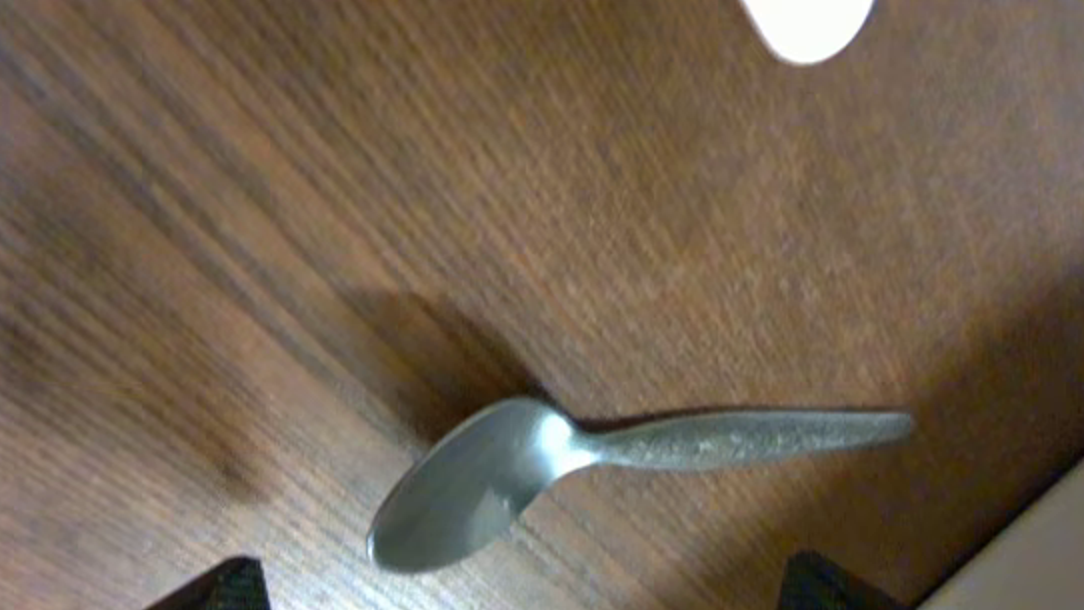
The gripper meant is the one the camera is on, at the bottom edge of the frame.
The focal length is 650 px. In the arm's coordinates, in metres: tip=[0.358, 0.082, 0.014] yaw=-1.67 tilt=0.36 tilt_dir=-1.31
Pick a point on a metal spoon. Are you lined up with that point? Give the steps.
Metal spoon: pixel (497, 461)
Where the gripper would land: (484, 518)
Error right in the image ≈ 0.002 m
Error up in the image ≈ 0.010 m
Image right, in the arm's axes = (cos(yaw), sin(yaw)) = (cos(-1.67), sin(-1.67)) = (-0.099, -0.995)
Image up, in the arm's axes = (-sin(yaw), cos(yaw)) = (0.995, -0.099)
Move = error right × image right + error up × image up = 0.002 × (-0.099, -0.995) + 0.010 × (0.995, -0.099) = (0.010, -0.003) m
New position = tip + move = (0.358, 0.082) + (0.010, -0.003) = (0.368, 0.079) m
Distance to move = √(0.010² + (-0.003)²) = 0.010 m
Lined up (within 0.02 m)? 0.010 < 0.02, so yes
